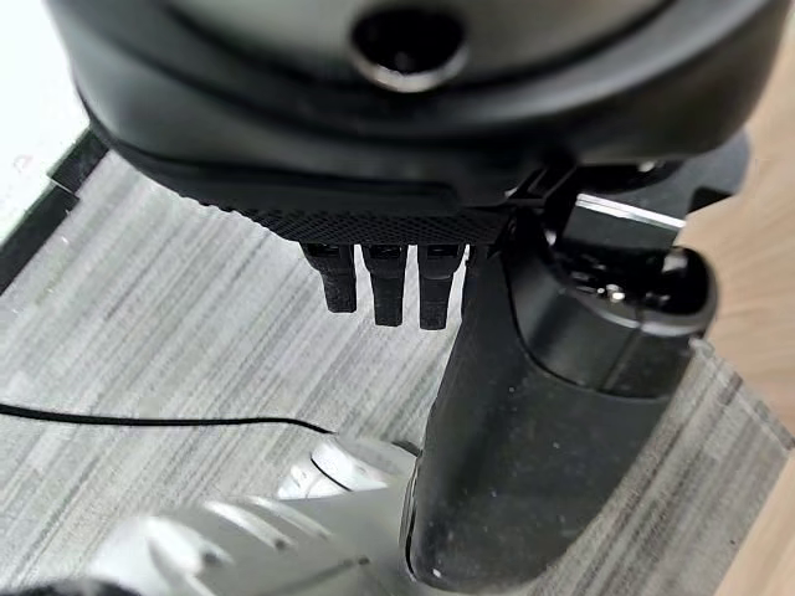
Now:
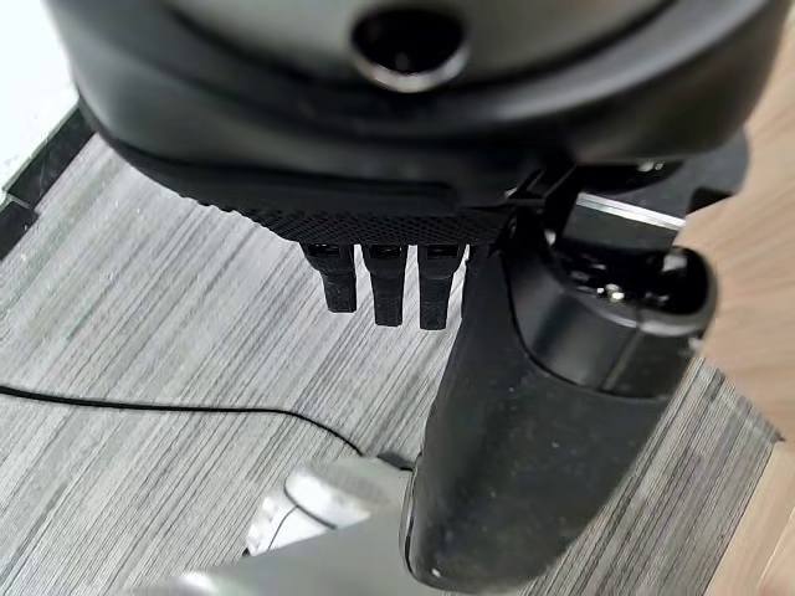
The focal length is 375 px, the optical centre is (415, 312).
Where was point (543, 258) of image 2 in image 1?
on the gripper
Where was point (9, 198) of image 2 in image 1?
[52, 182]
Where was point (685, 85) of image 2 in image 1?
on the gripper
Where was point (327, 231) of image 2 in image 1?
on the gripper
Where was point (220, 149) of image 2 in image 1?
on the gripper
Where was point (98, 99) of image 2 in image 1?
on the gripper
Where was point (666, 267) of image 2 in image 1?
on the gripper
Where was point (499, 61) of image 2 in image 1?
on the gripper
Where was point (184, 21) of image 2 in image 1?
on the gripper
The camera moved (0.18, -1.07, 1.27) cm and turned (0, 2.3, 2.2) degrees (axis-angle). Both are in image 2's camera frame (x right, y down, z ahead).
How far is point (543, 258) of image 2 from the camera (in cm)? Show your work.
In image 1: it moves with the camera, so can't triangulate
Depth by eye ≈ 5.0 cm
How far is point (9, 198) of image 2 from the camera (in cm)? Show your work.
In image 1: (52, 182)
Lens distortion: small
Without the rotation = (52, 182) rotated by (0, -2.3, -2.2) degrees = (17, 192)
Disparity in x = 17 - 9 = 8 px, too small to triangulate
Depth by eye ≈ 51.8 cm
